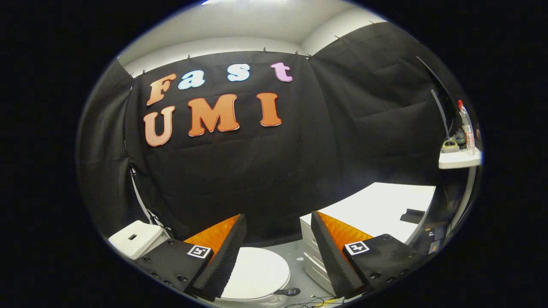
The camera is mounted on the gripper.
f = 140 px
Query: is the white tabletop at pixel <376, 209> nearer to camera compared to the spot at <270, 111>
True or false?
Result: True
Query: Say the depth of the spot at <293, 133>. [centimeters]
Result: ~111.8 centimeters
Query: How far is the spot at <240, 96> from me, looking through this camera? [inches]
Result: ~38.9 inches
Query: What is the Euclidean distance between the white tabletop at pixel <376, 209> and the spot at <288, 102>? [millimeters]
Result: ~1095 millimeters
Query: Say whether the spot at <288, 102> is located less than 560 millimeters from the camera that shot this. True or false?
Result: False
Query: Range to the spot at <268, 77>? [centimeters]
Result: ~103.7 centimeters
